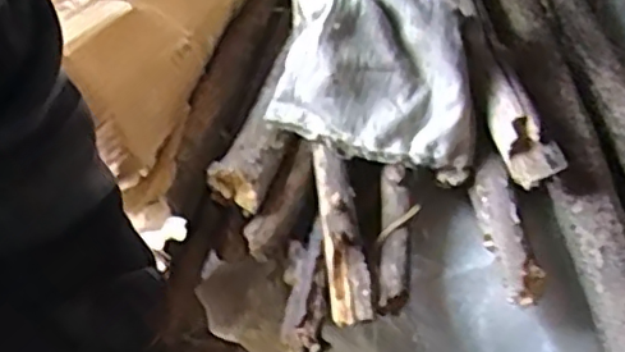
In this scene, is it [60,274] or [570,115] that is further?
[570,115]

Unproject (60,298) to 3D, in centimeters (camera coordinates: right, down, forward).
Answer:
(-12.8, 6.2, 39.2)

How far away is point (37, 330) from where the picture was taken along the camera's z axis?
0.391m

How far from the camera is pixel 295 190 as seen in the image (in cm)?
67.3

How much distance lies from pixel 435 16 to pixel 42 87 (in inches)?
13.84

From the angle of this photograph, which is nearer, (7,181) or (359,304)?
(7,181)

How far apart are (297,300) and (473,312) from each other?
0.146m

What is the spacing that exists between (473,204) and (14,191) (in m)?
0.391

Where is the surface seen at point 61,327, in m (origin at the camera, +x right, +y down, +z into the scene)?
(-0.126, 0.076, 0.389)

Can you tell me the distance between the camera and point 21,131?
387mm

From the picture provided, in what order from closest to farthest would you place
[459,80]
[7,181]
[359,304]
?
1. [7,181]
2. [359,304]
3. [459,80]

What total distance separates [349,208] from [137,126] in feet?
0.598

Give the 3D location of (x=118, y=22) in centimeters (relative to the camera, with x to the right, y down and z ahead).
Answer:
(-16.7, -13.2, 65.6)

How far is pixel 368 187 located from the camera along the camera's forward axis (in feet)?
2.123

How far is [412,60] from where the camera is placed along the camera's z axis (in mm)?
648

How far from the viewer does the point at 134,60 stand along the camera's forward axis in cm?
65.1

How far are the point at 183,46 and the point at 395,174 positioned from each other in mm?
222

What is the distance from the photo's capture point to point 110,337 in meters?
0.402

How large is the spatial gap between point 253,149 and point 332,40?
0.377 ft

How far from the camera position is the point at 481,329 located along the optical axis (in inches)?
24.40

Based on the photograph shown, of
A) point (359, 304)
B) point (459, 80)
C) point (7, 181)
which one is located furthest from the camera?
point (459, 80)

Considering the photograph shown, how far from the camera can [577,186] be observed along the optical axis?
64.1 centimetres

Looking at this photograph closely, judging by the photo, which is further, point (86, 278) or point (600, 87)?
point (600, 87)
